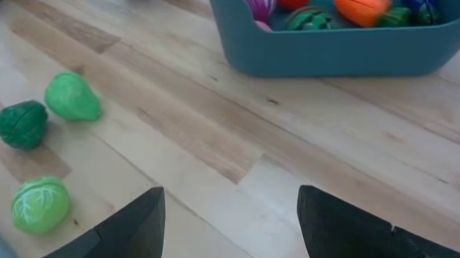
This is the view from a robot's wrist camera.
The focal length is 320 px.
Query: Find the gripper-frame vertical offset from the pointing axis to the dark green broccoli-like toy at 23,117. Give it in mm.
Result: 37 millimeters down
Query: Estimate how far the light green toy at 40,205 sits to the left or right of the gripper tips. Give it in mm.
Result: 148 millimeters left
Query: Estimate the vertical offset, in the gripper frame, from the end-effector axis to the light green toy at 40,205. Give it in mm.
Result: 91 millimeters down
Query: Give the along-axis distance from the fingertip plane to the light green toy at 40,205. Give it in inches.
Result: 5.5 inches
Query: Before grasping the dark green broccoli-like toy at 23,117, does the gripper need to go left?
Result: yes
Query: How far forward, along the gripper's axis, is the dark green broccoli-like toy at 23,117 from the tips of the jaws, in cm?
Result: 22.5 centimeters
